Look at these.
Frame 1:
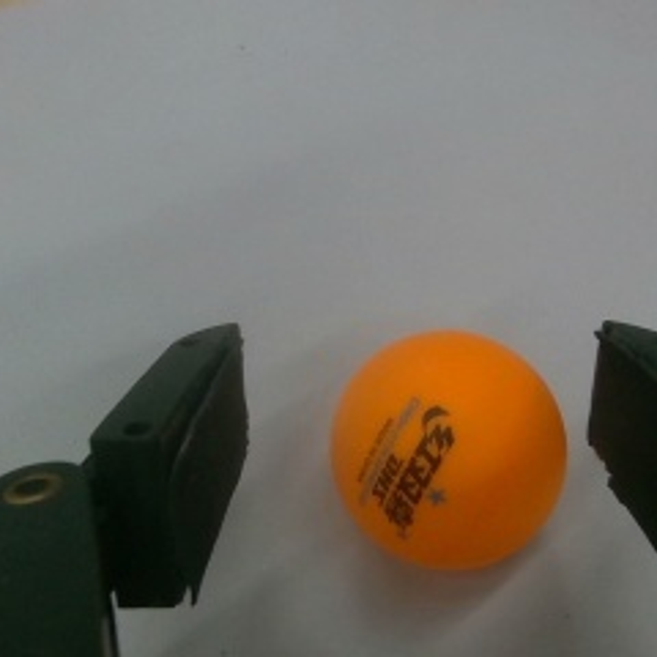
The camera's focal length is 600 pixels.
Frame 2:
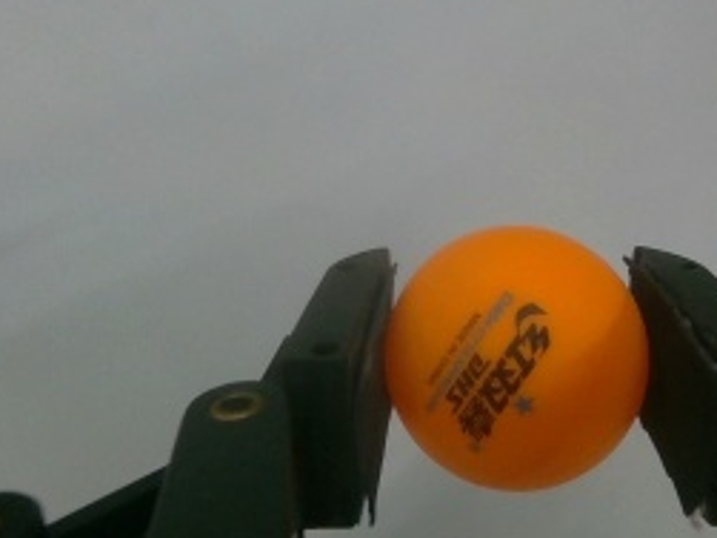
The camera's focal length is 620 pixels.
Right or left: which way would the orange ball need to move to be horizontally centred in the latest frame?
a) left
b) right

a

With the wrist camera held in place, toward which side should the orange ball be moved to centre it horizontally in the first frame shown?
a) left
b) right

a

